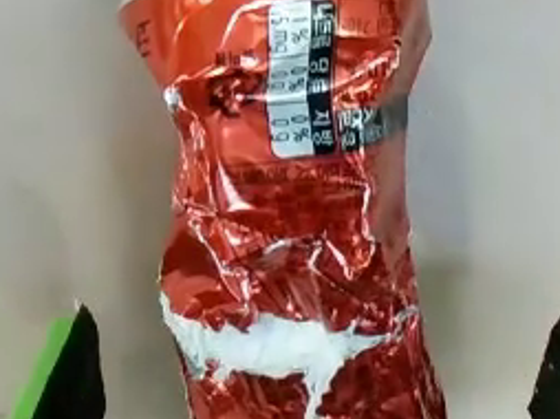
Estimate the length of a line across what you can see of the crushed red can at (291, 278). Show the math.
True size ≈ 4.2 cm
Endpoints: (159, 293), (413, 266)
Size in the image = √((413 - 159)² + (293 - 266)²) = 255 px
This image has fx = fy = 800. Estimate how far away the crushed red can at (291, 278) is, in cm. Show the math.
Distance from the camera = focal length · true size / size in the image = 800 · 4.2 / 255 = 13.2 cm
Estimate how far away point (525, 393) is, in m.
0.18
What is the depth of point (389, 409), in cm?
12.6
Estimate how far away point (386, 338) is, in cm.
12.4
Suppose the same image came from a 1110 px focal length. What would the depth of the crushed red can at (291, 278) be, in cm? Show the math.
Distance from the camera = focal length · true size / size in the image = 1110 · 4.2 / 255 = 18.3 cm
